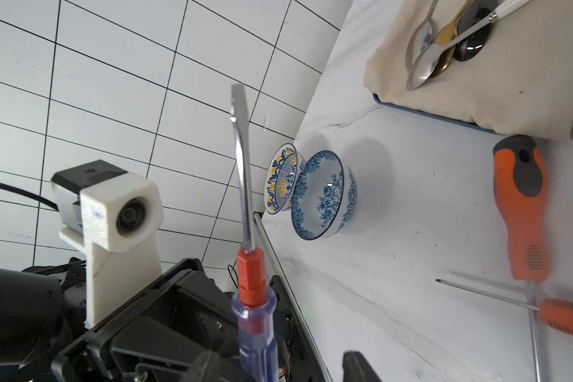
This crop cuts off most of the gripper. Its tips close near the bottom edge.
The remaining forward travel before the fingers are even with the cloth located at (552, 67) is 15.3 cm.
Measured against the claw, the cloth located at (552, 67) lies right.
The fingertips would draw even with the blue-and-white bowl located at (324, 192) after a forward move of 33.3 cm.
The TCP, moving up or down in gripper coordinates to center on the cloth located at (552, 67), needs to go 8.4 cm up.
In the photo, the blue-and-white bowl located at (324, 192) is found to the right of the gripper.
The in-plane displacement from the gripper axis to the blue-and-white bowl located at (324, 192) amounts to 6.6 cm right and 8.2 cm down.
